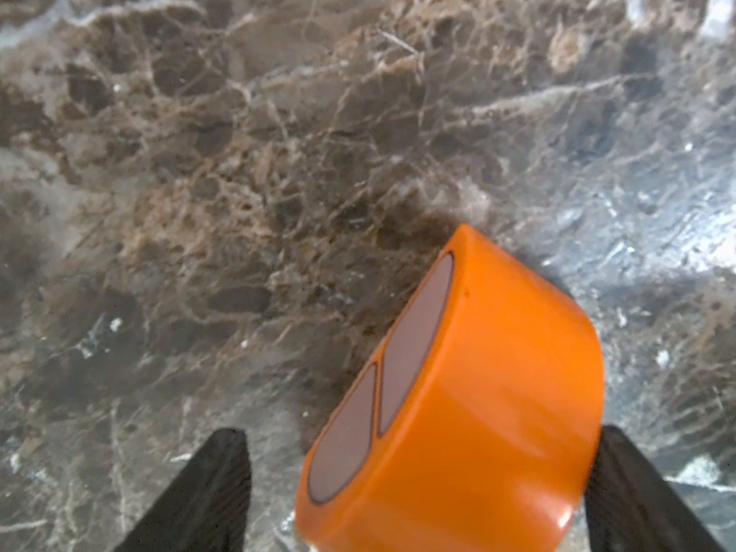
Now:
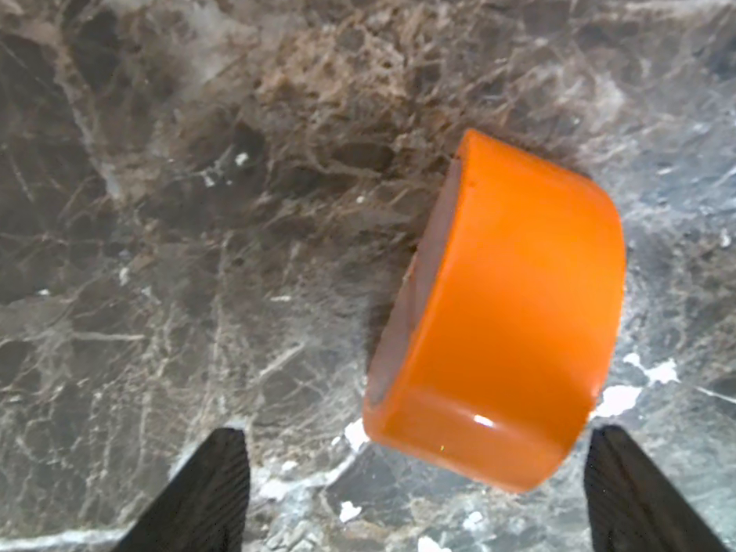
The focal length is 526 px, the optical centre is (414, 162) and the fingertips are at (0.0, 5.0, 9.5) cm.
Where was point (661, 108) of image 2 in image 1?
[529, 202]
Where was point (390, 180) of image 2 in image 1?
[271, 319]
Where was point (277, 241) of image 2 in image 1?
[167, 400]
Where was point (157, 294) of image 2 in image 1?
[53, 475]
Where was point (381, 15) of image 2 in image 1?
[232, 160]
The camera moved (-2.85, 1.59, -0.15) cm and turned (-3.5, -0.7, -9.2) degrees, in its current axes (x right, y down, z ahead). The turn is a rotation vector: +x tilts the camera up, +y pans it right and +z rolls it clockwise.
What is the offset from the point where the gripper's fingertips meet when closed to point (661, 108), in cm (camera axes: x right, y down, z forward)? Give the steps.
Match in image 1: (529, 202)
Lens distortion: small
With the camera's turn undone = (529, 202) rotated by (3.5, 0.7, 9.2) degrees = (530, 188)
Shift in x = 530 − 661 = -131 px
Pixels from centre = 530 − 414 = 116 px
Depth = (focal length × move right − pixels from centre × move ahead) / shift = (526 × (-2.85) − 116 × (-0.15)) / (-131) = (-1499.1 − (-17.4)) / (-131) = -1481.7 / (-131) = 11.3 cm
Right of the camera = (x − centre x) × depth / focal length = (661 − 414) × 11.3 / 526 = 5.3 cm
Down from the camera = (y − centre y) × depth / focal length = (108 − 162) × 11.3 / 526 = -1.2 cm
Offset = (right, down, depth) − fingertips = (5.3, -1.2, 11.3) − (0.0, 5.0, 9.5) = (5.3, -6.2, 1.8) cm
Is that point where the fingertips would close? no
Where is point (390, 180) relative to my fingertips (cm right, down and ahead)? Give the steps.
Match in image 1: (271, 319)
Lens distortion: small
With the camera's turn undone = (271, 319) rotated by (3.5, 0.7, 9.2) degrees = (260, 261)
Shift in x = 260 − 390 = -130 px
Pixels from centre = 260 − 414 = -154 px
Depth = (focal length × move right − pixels from centre × move ahead) / shift = (526 × (-2.85) − (-154) × (-0.15)) / (-130) = (-1499.1 − 23.1) / (-130) = -1522.2 / (-130) = 11.7 cm
Right of the camera = (x − centre x) × depth / focal length = (390 − 414) × 11.7 / 526 = -0.5 cm
Down from the camera = (y − centre y) × depth / focal length = (180 − 162) × 11.7 / 526 = 0.4 cm
Offset = (right, down, depth) − fingertips = (-0.5, 0.4, 11.7) − (0.0, 5.0, 9.5) = (-0.5, -4.6, 2.2) cm
Is that point where the fingertips would close? no
